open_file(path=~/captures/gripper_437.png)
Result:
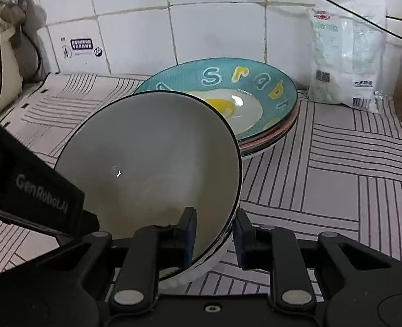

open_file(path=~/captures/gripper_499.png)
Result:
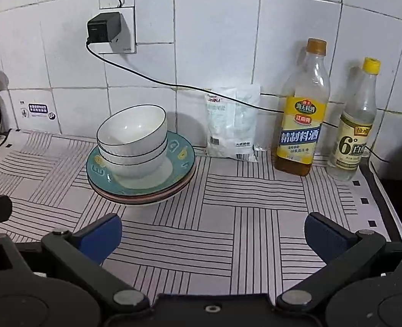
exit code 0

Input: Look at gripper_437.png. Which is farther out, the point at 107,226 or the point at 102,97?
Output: Checking the point at 107,226 against the point at 102,97, the farther from the camera turns out to be the point at 102,97.
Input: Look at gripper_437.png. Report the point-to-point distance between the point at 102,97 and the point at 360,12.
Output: As the crow flies, the point at 102,97 to the point at 360,12 is 16.3 inches.
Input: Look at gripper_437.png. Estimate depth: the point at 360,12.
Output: Seen from the camera, the point at 360,12 lies at a depth of 10.9 inches.
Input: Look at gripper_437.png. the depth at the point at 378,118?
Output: The distance between the lens and the point at 378,118 is 12.7 inches.
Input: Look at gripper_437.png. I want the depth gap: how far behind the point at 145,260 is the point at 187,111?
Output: Taking the point at 145,260 as the reference, the point at 187,111 is farther away by 3.7 inches.
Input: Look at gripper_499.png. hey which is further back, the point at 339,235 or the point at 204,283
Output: Of the point at 339,235 and the point at 204,283, the one sitting further away is the point at 204,283.
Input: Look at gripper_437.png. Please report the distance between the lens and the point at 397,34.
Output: The distance between the camera and the point at 397,34 comes out to 11.4 inches.
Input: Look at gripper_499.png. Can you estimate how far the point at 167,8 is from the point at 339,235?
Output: The point at 339,235 and the point at 167,8 sit about 19.1 inches from each other.
